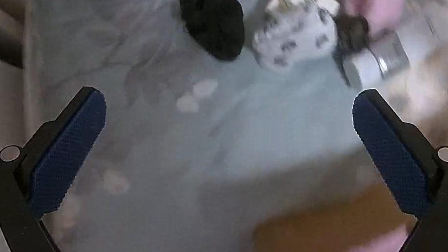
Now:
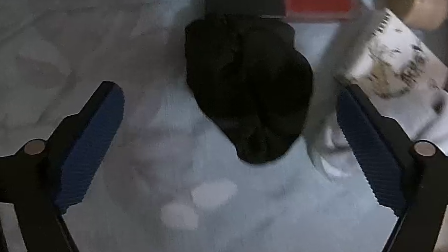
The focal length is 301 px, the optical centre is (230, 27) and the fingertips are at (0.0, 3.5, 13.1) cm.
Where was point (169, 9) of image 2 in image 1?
out of view
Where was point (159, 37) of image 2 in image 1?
[167, 8]
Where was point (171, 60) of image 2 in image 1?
[174, 18]
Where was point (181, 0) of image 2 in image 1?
out of view
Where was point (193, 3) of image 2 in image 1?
out of view
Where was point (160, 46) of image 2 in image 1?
[168, 12]
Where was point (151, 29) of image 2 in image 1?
[162, 4]
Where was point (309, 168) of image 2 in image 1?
[256, 64]
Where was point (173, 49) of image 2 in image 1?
[175, 12]
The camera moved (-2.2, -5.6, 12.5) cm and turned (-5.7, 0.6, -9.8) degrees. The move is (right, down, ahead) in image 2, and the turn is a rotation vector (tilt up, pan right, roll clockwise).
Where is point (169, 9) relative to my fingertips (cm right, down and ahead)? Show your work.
In image 1: out of view, so can't triangulate
Depth by eye ≈ 14.5 cm
Right of the camera = (x - centre x) × depth / focal length = (169 - 230) × 14.5 / 301 = -2.9 cm
Down from the camera = (y - centre y) × depth / focal length = (9 - 27) × 14.5 / 301 = -0.9 cm
Offset = (right, down, depth) - fingertips = (-2.9, -0.9, 14.5) - (0.0, 3.5, 13.1) = (-2.9, -4.4, 1.4) cm
Between the fingers? no
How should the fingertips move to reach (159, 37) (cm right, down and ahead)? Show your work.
In image 1: (167, 8)
Lens distortion: small
With the camera's turn undone = (167, 8) rotated by (5.7, -0.6, 9.8) degrees = (170, -33)
Shift in y = -33 - 37 = -70 px
Pixels from centre = -33 - 27 = -60 px
Depth = (focal length × move down - pixels from centre × move ahead) / shift = (301 × (-5.6) - (-60) × 12.5) / (-70) = (-1685.6 - (-750)) / (-70) = -935.6 / (-70) = 13.4 cm
Right of the camera = (x - centre x) × depth / focal length = (159 - 230) × 13.4 / 301 = -3.2 cm
Down from the camera = (y - centre y) × depth / focal length = (37 - 27) × 13.4 / 301 = 0.4 cm
Offset = (right, down, depth) - fingertips = (-3.2, 0.4, 13.4) - (0.0, 3.5, 13.1) = (-3.2, -3.1, 0.3) cm
Between the fingers? no
